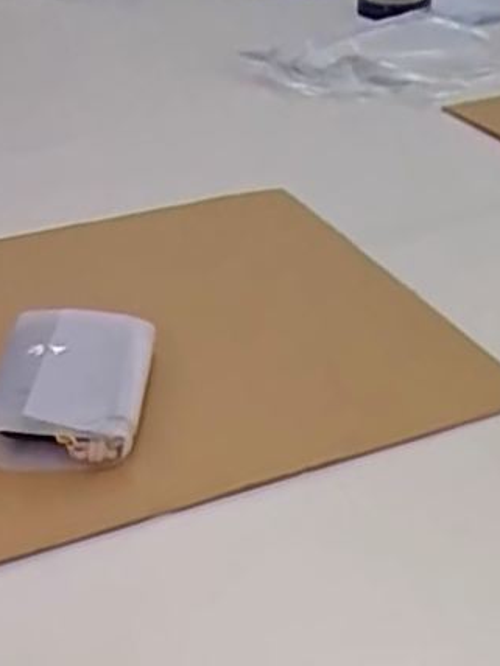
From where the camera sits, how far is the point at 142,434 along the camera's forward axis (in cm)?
57.9

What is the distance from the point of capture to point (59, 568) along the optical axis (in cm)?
48.7

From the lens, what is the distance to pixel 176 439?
584 millimetres

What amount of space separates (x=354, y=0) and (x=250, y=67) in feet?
1.029

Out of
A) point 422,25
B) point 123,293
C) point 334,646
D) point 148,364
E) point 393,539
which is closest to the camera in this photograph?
point 334,646

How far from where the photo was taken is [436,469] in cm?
56.4

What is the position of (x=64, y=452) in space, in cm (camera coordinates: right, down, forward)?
(-11.1, 7.1, 55.0)

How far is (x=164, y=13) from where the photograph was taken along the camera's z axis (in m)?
1.423

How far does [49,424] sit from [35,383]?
0.032m

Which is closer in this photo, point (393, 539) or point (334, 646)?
point (334, 646)

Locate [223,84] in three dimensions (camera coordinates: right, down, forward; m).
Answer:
(-0.034, -0.309, 1.195)

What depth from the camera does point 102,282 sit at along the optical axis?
744mm

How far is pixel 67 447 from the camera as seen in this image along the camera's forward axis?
1.798 ft

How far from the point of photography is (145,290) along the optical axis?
28.42 inches

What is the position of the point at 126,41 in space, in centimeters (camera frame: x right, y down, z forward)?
(-18.4, -43.3, 141.9)

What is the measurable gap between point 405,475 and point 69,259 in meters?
0.357

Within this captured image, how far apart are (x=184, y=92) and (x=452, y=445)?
76.4 cm

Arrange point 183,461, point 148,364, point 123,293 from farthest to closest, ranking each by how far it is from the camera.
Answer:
point 123,293 > point 148,364 > point 183,461

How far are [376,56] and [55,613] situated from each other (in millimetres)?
951

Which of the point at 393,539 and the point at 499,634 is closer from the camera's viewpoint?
the point at 499,634

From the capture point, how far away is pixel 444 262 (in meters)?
0.850

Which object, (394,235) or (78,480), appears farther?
(394,235)

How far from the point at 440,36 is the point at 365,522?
0.925m
